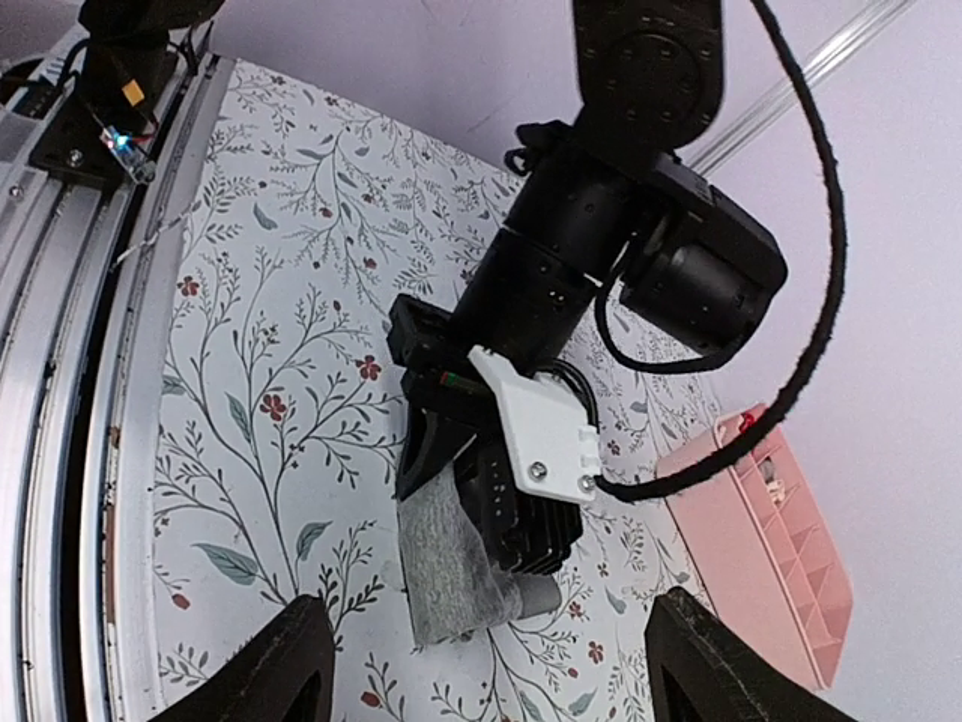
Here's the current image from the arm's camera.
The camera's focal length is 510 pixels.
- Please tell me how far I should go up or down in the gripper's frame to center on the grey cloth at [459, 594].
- down: 11.8 cm
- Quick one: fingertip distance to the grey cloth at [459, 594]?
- 15.5 cm
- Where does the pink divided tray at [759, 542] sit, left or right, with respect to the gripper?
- right
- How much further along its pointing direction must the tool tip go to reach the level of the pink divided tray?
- 22.2 cm
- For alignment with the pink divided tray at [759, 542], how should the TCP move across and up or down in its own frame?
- right: 24.7 cm, down: 22.9 cm
